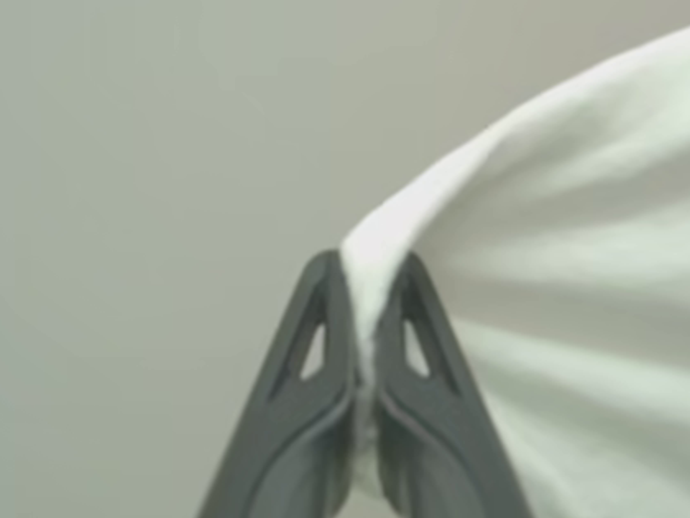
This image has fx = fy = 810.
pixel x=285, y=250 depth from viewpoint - 31.5 centimeters.
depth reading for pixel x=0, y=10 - 25.1 centimeters.
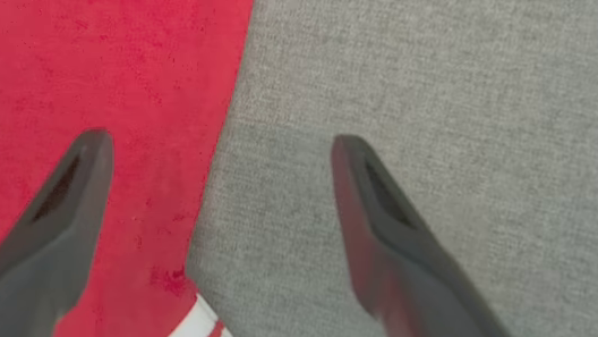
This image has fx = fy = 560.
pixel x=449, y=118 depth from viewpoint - 18.8 centimeters.
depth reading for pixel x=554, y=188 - 19.0 centimeters.
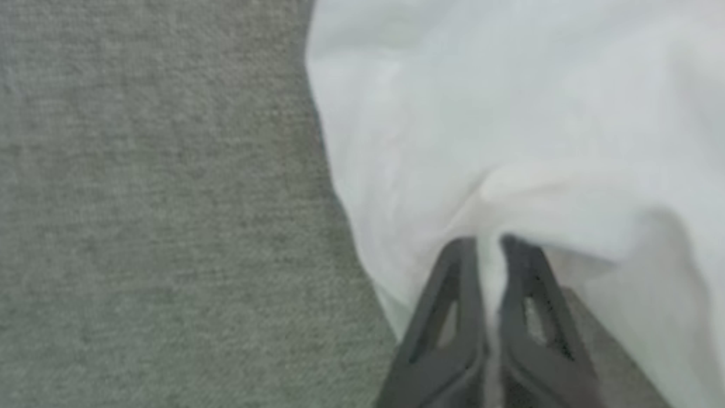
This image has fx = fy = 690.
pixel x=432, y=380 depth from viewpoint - 7.5 centimeters.
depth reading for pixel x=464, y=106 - 10.7 centimeters.
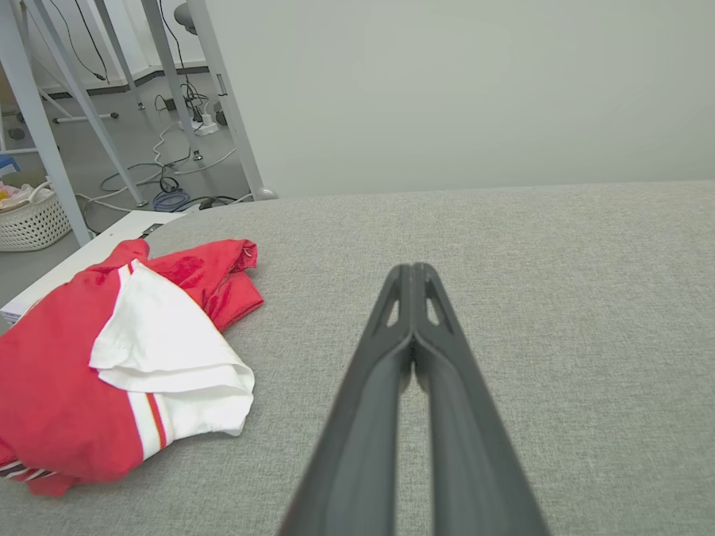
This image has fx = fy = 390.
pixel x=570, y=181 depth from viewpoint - 63.7 centimeters.
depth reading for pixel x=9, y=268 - 111.7 centimeters.
